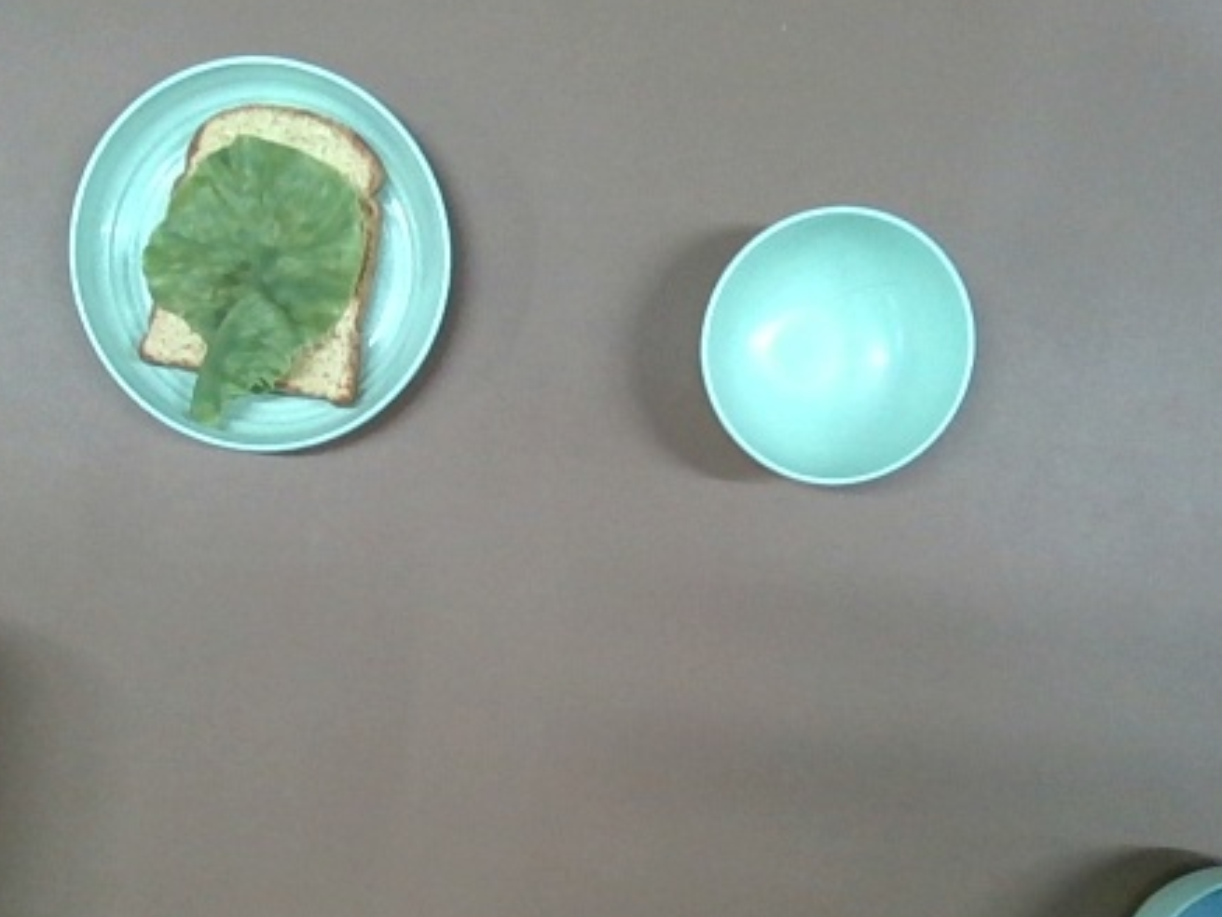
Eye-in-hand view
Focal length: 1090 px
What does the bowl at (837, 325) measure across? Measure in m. 0.134 m
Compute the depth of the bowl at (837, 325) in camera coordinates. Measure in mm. That's 572 mm.
